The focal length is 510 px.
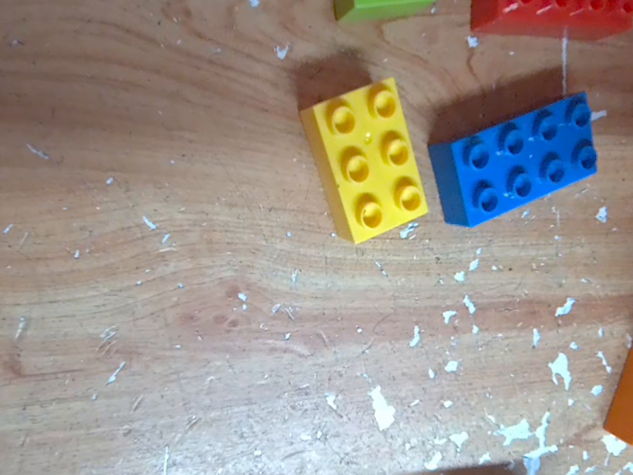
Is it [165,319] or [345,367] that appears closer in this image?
[165,319]

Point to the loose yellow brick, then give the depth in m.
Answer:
[365,162], 0.181 m

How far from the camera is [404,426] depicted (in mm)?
222

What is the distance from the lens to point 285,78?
19.3cm

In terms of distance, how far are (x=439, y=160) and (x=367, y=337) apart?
0.242 ft

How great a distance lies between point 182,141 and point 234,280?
5.0 centimetres

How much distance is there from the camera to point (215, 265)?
19.2cm

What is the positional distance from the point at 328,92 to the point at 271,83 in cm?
2.2

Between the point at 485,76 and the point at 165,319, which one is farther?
the point at 485,76

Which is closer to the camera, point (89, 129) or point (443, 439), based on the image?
point (89, 129)

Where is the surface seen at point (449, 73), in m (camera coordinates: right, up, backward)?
(0.054, 0.061, -0.212)

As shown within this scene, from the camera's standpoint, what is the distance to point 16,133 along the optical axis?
0.17 metres

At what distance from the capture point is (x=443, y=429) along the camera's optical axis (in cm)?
22.8

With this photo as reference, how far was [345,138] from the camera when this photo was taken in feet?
0.59

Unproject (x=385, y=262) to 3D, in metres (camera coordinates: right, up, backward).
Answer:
(0.029, -0.010, -0.212)

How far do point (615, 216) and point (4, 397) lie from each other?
26.9cm

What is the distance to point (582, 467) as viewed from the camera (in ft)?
0.84

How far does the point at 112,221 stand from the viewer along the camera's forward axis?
181 millimetres
